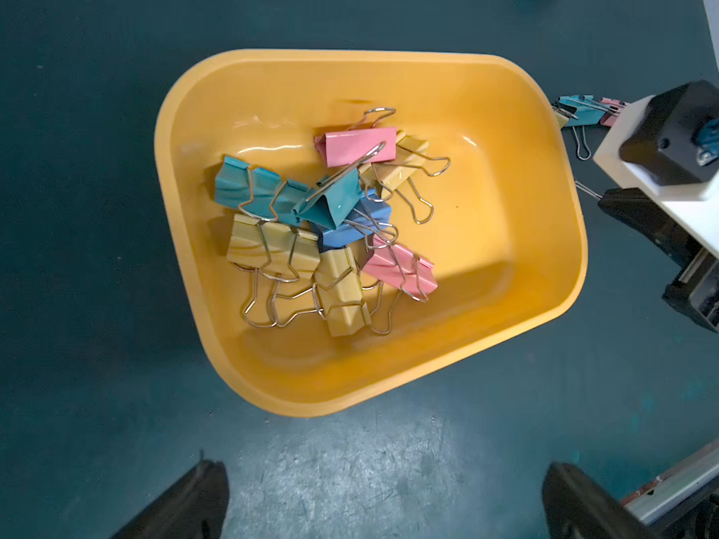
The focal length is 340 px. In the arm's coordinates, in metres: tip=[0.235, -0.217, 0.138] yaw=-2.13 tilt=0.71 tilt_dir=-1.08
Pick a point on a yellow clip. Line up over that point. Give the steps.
Yellow clip: pixel (346, 312)
Spot straight below the gripper: (307, 405)
Gap right in the picture ≈ 0.019 m
Gap up in the picture ≈ 0.054 m
Picture right, in the arm's axes = (cos(yaw), sin(yaw)) = (cos(-2.13), sin(-2.13)) = (-0.531, -0.848)
Picture up, in the arm's axes = (-sin(yaw), cos(yaw)) = (0.848, -0.531)
Move = gap right × picture right + gap up × picture up = 0.019 × (-0.531, -0.848) + 0.054 × (0.848, -0.531) = (0.036, -0.045) m
Goal = tip + move = (0.235, -0.217) + (0.036, -0.045) = (0.271, -0.262) m
Length of the move = √(0.036² + (-0.045)²) = 0.058 m
Lined up before moving (within 0.02 m)? 0.058 ≥ 0.02, so no
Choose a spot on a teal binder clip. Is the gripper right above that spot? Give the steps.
Teal binder clip: pixel (252, 189)
Spot straight below the gripper: (307, 405)
Gap right in the picture ≈ -0.038 m
Gap up in the picture ≈ 0.119 m
Picture right, in the arm's axes = (cos(yaw), sin(yaw)) = (cos(-2.13), sin(-2.13)) = (-0.531, -0.848)
Picture up, in the arm's axes = (-sin(yaw), cos(yaw)) = (0.848, -0.531)
Move = gap right × picture right + gap up × picture up = -0.038 × (-0.531, -0.848) + 0.119 × (0.848, -0.531) = (0.121, -0.031) m
Goal = tip + move = (0.235, -0.217) + (0.121, -0.031) = (0.356, -0.248) m
Length of the move = √(0.121² + (-0.031)²) = 0.125 m
Lined up (within 0.02 m)? 0.125 ≥ 0.02, so no
